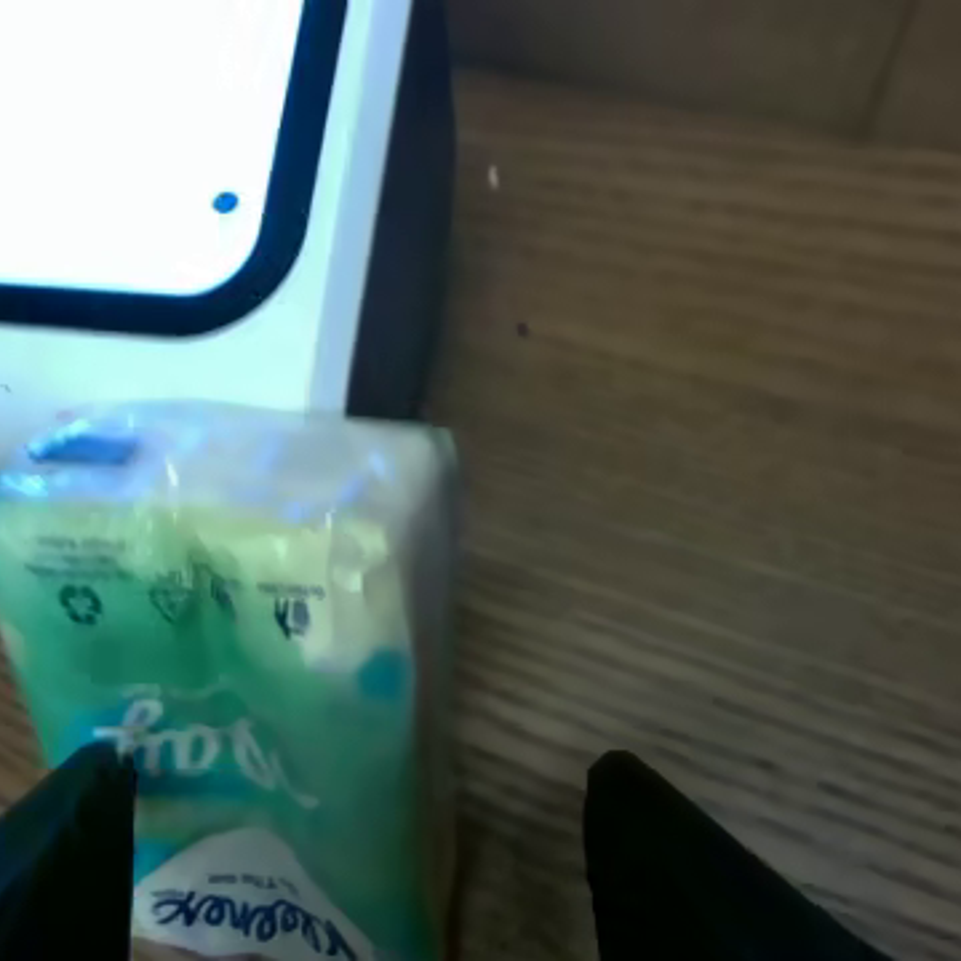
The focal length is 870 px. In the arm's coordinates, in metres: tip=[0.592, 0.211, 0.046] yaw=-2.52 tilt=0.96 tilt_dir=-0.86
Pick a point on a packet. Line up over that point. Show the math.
Packet: pixel (214, 543)
Spot straight below the gripper: (380, 794)
Gap right in the image ≈ -0.012 m
Gap up in the image ≈ 0.019 m
Image right, in the arm's axes = (cos(yaw), sin(yaw)) = (cos(-2.52), sin(-2.52)) = (-0.813, -0.582)
Image up, in the arm's axes = (-sin(yaw), cos(yaw)) = (0.582, -0.813)
Move = gap right × image right + gap up × image up = -0.012 × (-0.813, -0.582) + 0.019 × (0.582, -0.813) = (0.021, -0.008) m
New position = tip + move = (0.592, 0.211) + (0.021, -0.008) = (0.613, 0.203) m
Distance to move = √(0.021² + (-0.008)²) = 0.022 m
Lined up already (within 0.02 m)? 0.022 ≥ 0.02, so no
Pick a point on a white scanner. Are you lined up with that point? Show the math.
White scanner: pixel (132, 222)
Spot straight below the gripper: (380, 794)
Gap right in the image ≈ -0.032 m
Gap up in the image ≈ 0.071 m
Image right, in the arm's axes = (cos(yaw), sin(yaw)) = (cos(-2.52), sin(-2.52)) = (-0.813, -0.582)
Image up, in the arm's axes = (-sin(yaw), cos(yaw)) = (0.582, -0.813)
Move = gap right × image right + gap up × image up = -0.032 × (-0.813, -0.582) + 0.071 × (0.582, -0.813) = (0.067, -0.039) m
New position = tip + move = (0.592, 0.211) + (0.067, -0.039) = (0.659, 0.172) m
Distance to move = √(0.067² + (-0.039)²) = 0.078 m
Lined up (within 0.02 m)? 0.078 ≥ 0.02, so no
